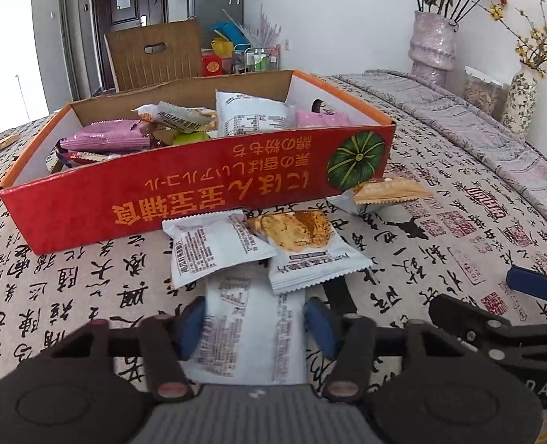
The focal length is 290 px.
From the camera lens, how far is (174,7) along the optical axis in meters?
3.353

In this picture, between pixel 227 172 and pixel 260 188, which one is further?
pixel 260 188

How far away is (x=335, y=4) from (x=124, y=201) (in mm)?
1463

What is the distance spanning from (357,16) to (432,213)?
1.195 meters

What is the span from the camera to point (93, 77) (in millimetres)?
3182

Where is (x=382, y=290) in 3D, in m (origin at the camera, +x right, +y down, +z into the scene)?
(0.073, 0.045, 0.181)

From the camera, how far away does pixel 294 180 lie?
0.755 feet

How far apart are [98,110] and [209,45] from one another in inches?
109.06

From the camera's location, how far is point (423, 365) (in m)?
0.062

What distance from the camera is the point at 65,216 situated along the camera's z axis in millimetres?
174

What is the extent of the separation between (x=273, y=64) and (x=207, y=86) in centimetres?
181.8

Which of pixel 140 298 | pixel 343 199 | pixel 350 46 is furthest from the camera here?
pixel 350 46

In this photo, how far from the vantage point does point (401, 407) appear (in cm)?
4.9

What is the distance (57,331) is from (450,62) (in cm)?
88.7

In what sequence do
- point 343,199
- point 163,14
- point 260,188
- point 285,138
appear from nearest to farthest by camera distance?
point 285,138 < point 260,188 < point 343,199 < point 163,14

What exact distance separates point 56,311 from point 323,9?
1.636 metres

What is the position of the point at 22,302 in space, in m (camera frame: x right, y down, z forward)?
(-0.184, 0.057, 0.149)

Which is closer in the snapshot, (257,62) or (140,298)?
(140,298)

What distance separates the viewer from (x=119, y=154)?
0.209 m

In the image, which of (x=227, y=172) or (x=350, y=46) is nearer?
(x=227, y=172)

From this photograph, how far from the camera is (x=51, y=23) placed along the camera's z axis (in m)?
1.772

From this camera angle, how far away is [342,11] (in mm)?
1089

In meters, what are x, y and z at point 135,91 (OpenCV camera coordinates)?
(-0.180, -0.175, 0.328)
